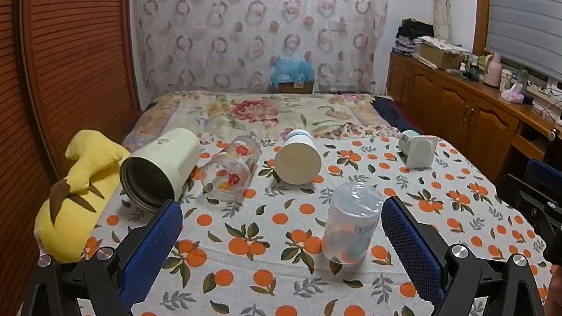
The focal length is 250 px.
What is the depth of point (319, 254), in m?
0.263
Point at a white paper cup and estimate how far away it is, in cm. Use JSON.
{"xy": [297, 161], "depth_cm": 36.7}
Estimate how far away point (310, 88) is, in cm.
210.6
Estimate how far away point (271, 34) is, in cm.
208.5
